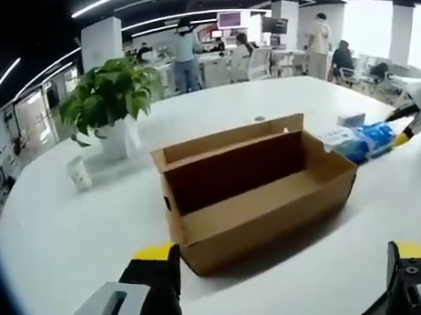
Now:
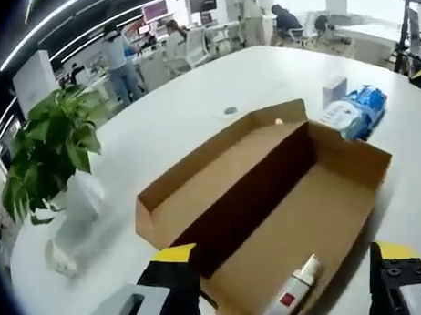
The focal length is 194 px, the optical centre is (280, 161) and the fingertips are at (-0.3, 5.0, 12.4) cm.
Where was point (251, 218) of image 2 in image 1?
[234, 188]
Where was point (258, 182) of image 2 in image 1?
[246, 160]
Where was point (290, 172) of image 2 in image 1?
[278, 167]
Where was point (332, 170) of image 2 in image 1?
[314, 177]
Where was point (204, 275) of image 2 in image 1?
[181, 212]
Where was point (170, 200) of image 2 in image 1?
[183, 160]
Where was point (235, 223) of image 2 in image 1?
[219, 184]
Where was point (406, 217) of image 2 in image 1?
[366, 230]
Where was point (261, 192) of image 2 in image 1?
[247, 169]
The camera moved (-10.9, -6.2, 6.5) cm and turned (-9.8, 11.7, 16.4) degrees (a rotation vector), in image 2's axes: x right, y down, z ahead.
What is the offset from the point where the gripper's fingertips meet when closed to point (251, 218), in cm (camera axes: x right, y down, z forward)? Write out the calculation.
In image 1: (234, 188)
Lens distortion: small
Without the rotation = (234, 188) rotated by (9.8, -11.7, -16.4) degrees = (196, 174)
Disparity in x = 196 - 251 = -55 px
Pixels from centre = 196 - 280 = -84 px
Depth = (focal length · move right - pixels from centre · move ahead) / disparity = (194 · (-10.9) - (-84) · 6.5) / (-55) = (-2114.6 - (-546)) / (-55) = -1568.6 / (-55) = 28.5 cm
Right of the camera ≈ -4.4 cm
Down from the camera ≈ 8.7 cm
Offset = (right, down, depth) - fingertips = (-4.4, 8.7, 28.5) - (-0.3, 5.0, 12.4) = (-4.1, 3.7, 16.1) cm
If I closed now, would that point be between the fingertips? no
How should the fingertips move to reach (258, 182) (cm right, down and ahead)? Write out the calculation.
In image 1: (246, 160)
Lens distortion: small
Without the rotation = (246, 160) rotated by (9.8, -11.7, -16.4) degrees = (199, 142)
Disparity in x = 199 - 258 = -59 px
Pixels from centre = 199 - 280 = -81 px
Depth = (focal length · move right - pixels from centre · move ahead) / disparity = (194 · (-10.9) - (-81) · 6.5) / (-59) = (-2114.6 - (-526.5)) / (-59) = -1588.1 / (-59) = 26.9 cm
Right of the camera ≈ -3.2 cm
Down from the camera ≈ 2.9 cm
Offset = (right, down, depth) - fingertips = (-3.2, 2.9, 26.9) - (-0.3, 5.0, 12.4) = (-2.9, -2.1, 14.5) cm
If I closed now, would that point be between the fingertips? no
